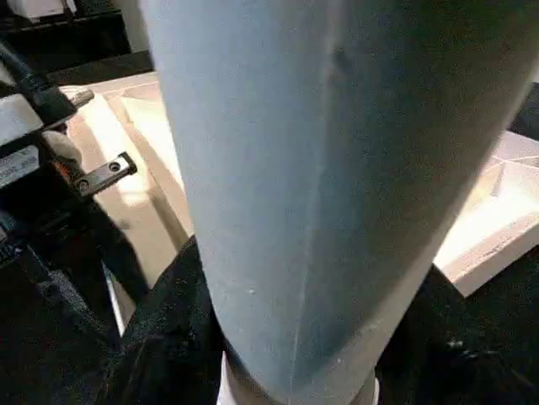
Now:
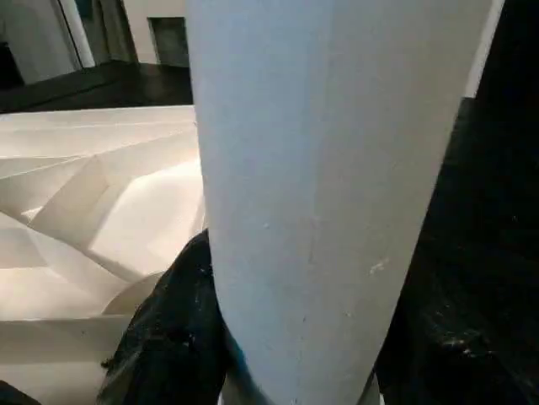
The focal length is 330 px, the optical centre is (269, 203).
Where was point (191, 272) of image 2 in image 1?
on the gripper
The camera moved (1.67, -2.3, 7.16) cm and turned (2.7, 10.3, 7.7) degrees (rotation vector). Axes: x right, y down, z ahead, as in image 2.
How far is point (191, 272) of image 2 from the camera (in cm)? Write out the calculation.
Same point in image 1: it moves with the camera, so can't triangulate
Depth by eye ≈ 7.5 cm
